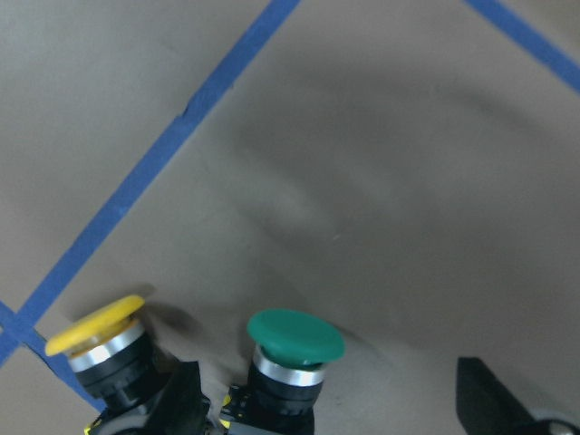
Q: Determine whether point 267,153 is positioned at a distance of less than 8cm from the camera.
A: No
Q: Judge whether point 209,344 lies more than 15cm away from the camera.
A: Yes
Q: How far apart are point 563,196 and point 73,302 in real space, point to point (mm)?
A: About 222mm
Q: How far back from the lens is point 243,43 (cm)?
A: About 18.5cm
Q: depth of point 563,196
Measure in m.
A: About 0.183m
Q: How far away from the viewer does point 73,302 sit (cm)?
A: About 19.0cm
